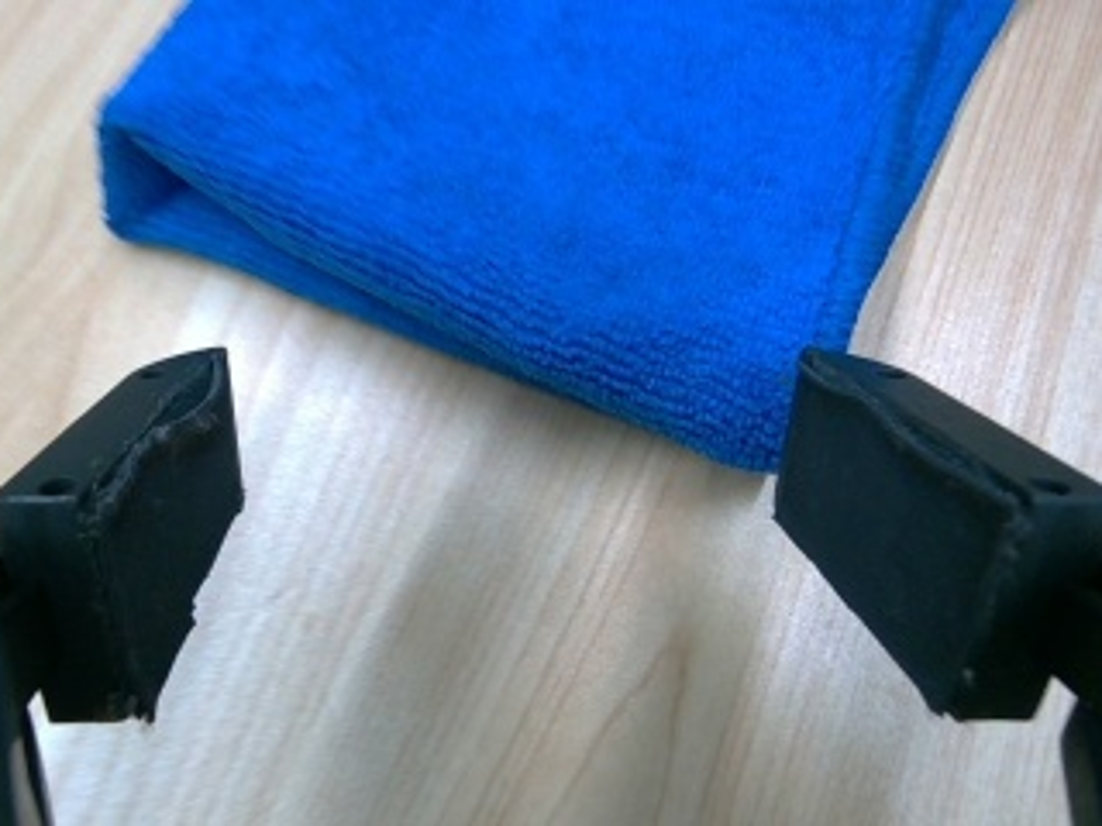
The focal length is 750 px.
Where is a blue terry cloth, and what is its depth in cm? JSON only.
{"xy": [587, 184], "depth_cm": 14.6}
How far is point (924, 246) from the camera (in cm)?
13.9
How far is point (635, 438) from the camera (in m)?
0.13
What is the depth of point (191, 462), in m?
0.09
